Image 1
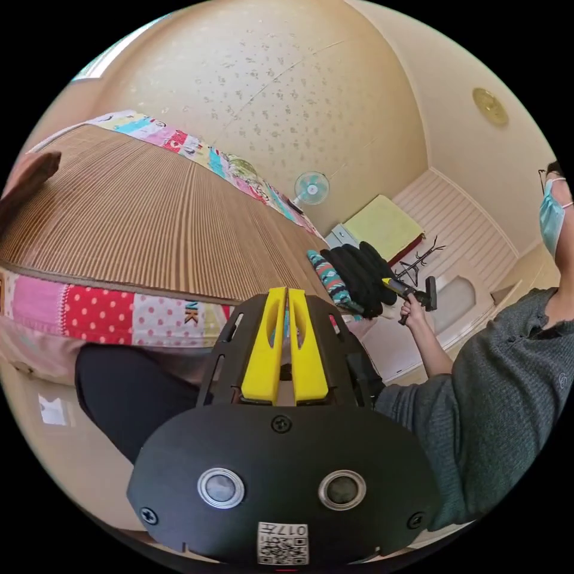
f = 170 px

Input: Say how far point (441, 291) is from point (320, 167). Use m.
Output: 2.68 m or so.
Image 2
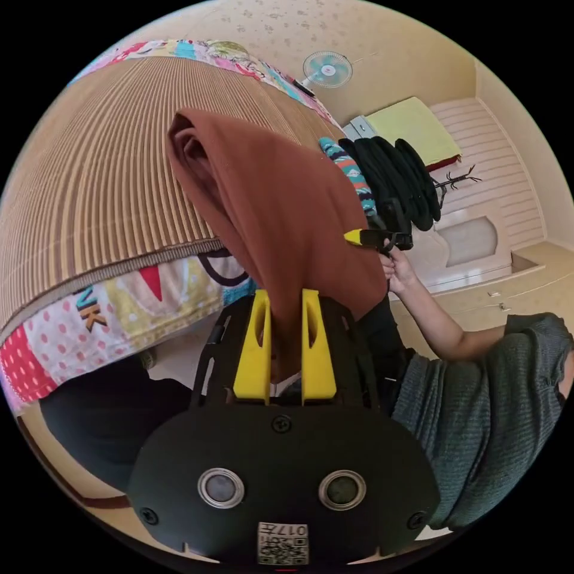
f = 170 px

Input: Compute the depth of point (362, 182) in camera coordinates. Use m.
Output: It's roughly 0.53 m from the lens.
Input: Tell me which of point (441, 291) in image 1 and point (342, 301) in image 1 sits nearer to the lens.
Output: Point (342, 301) in image 1 is in front.
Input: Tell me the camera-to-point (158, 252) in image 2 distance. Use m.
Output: Close to 0.15 m.
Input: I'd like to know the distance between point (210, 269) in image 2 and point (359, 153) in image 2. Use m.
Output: Just about 0.72 m.
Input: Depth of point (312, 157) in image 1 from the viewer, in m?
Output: Roughly 1.73 m from the viewpoint.
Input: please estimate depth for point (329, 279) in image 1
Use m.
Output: Estimated at 0.93 m.
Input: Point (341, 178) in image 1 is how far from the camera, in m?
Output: It's 2.11 m away.
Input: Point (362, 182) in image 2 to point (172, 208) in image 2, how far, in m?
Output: About 0.65 m, straight-line.
